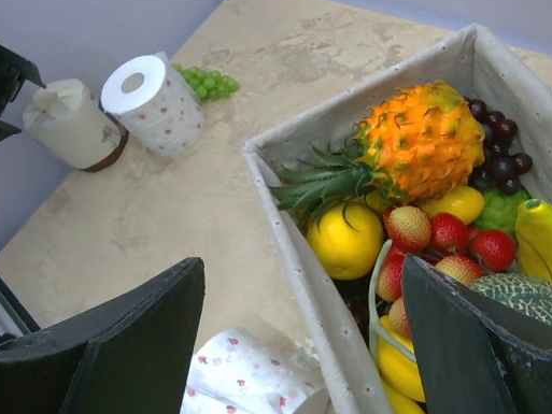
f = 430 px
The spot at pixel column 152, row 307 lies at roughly 10.1 centimeters from the camera.
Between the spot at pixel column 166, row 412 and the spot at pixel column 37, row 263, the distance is 68.5 centimeters.
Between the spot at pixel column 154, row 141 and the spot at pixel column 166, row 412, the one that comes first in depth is the spot at pixel column 166, row 412.
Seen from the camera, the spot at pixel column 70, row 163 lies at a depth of 73.0 centimeters.
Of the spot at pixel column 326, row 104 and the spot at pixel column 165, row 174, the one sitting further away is the spot at pixel column 165, row 174.
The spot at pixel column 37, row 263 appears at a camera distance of 69.7 centimeters.
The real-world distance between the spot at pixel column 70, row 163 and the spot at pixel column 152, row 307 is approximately 70.8 centimeters.
